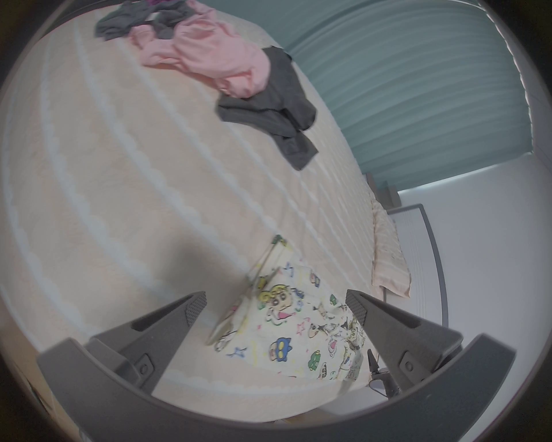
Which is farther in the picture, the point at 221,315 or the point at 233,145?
the point at 233,145

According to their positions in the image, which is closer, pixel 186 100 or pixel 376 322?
pixel 376 322

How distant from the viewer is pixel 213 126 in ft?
0.644

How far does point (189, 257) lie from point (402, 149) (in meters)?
1.743

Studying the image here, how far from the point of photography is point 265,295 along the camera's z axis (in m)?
0.171

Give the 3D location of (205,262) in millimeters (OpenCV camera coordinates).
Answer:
(-77, 47, 154)

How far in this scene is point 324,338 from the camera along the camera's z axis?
0.854ft

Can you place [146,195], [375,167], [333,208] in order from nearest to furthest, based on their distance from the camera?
1. [146,195]
2. [333,208]
3. [375,167]

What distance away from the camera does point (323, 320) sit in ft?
0.762

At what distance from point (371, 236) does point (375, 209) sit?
0.284 metres

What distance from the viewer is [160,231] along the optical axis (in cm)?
12.7

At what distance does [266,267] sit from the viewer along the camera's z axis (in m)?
0.202

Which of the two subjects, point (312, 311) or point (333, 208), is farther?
point (333, 208)

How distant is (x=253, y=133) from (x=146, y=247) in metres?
0.253

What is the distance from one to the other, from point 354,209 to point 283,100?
20.87 inches

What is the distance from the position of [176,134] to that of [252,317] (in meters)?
0.251

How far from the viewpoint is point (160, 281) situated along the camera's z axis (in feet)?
0.378

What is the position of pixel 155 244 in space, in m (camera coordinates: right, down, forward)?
(-0.117, 0.023, 0.120)

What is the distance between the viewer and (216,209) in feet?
0.585

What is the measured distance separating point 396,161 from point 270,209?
5.361ft

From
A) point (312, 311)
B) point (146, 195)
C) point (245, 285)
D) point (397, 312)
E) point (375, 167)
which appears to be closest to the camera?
point (397, 312)

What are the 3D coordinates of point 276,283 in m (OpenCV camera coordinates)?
(0.002, 0.080, 0.183)

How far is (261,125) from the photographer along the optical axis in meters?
0.259
